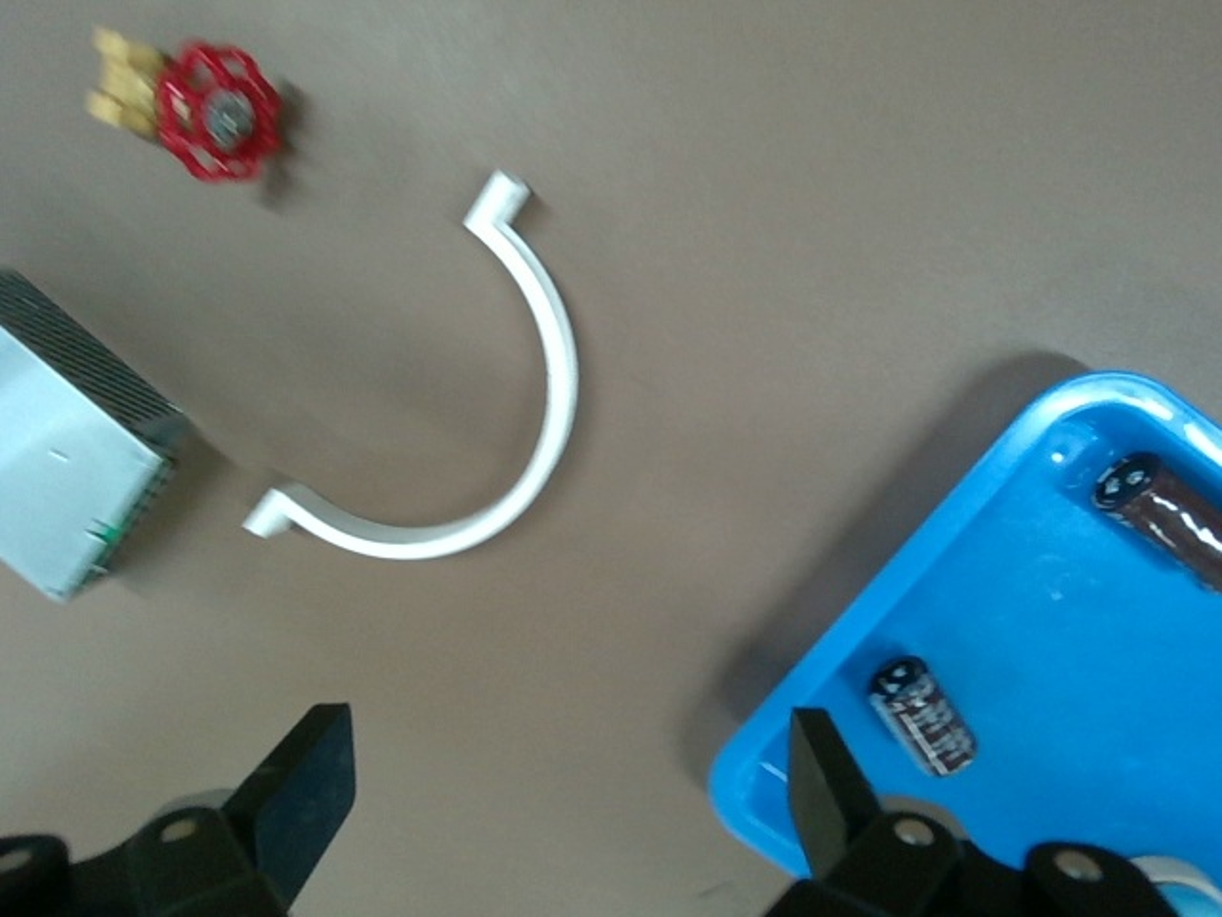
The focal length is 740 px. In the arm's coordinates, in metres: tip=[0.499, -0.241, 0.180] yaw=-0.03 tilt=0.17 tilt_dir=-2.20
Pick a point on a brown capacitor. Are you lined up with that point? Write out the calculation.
Brown capacitor: at (1138, 491)
Where the gripper would land: (632, 511)
Error right in the picture ≈ 0.204 m
Error up in the picture ≈ 0.019 m
Picture right, in the arm's axes = (cos(yaw), sin(yaw)) = (cos(-0.03), sin(-0.03)) = (1.000, -0.030)
Picture up, in the arm's axes = (-sin(yaw), cos(yaw)) = (0.030, 1.000)
Move = error right × picture right + error up × picture up = 0.204 × (1.000, -0.030) + 0.019 × (0.030, 1.000) = (0.205, 0.013) m
Goal = tip + move = (0.499, -0.241) + (0.205, 0.013) = (0.704, -0.228) m
Distance to move = √(0.205² + 0.013²) = 0.205 m
Lined up (within 0.02 m)? 0.205 ≥ 0.02, so no
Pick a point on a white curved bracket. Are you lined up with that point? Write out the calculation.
White curved bracket: at (291, 505)
Where the gripper would land: (632, 511)
Error right in the picture ≈ -0.153 m
Error up in the picture ≈ 0.007 m
Picture right, in the arm's axes = (cos(yaw), sin(yaw)) = (cos(-0.03), sin(-0.03)) = (1.000, -0.030)
Picture up, in the arm's axes = (-sin(yaw), cos(yaw)) = (0.030, 1.000)
Move = error right × picture right + error up × picture up = -0.153 × (1.000, -0.030) + 0.007 × (0.030, 1.000) = (-0.153, 0.012) m
Goal = tip + move = (0.499, -0.241) + (-0.153, 0.012) = (0.346, -0.229) m
Distance to move = √((-0.153)² + 0.012²) = 0.153 m
Lined up (within 0.02 m)? 0.153 ≥ 0.02, so no
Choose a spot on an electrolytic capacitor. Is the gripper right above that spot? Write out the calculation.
Electrolytic capacitor: at (909, 702)
Where the gripper would land: (632, 511)
Error right in the picture ≈ 0.121 m
Error up in the picture ≈ -0.075 m
Picture right, in the arm's axes = (cos(yaw), sin(yaw)) = (cos(-0.03), sin(-0.03)) = (1.000, -0.030)
Picture up, in the arm's axes = (-sin(yaw), cos(yaw)) = (0.030, 1.000)
Move = error right × picture right + error up × picture up = 0.121 × (1.000, -0.030) + (-0.075) × (0.030, 1.000) = (0.119, -0.079) m
Goal = tip + move = (0.499, -0.241) + (0.119, -0.079) = (0.618, -0.320) m
Distance to move = √(0.119² + (-0.079)²) = 0.143 m
Lined up (within 0.02 m)? 0.143 ≥ 0.02, so no
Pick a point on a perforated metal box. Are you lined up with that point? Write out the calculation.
Perforated metal box: at (90, 438)
Where the gripper would land: (632, 511)
Error right in the picture ≈ -0.234 m
Error up in the picture ≈ 0.041 m
Picture right, in the arm's axes = (cos(yaw), sin(yaw)) = (cos(-0.03), sin(-0.03)) = (1.000, -0.030)
Picture up, in the arm's axes = (-sin(yaw), cos(yaw)) = (0.030, 1.000)
Move = error right × picture right + error up × picture up = -0.234 × (1.000, -0.030) + 0.041 × (0.030, 1.000) = (-0.233, 0.048) m
Goal = tip + move = (0.499, -0.241) + (-0.233, 0.048) = (0.266, -0.193) m
Distance to move = √((-0.233)² + 0.048²) = 0.238 m
Lined up (within 0.02 m)? 0.238 ≥ 0.02, so no
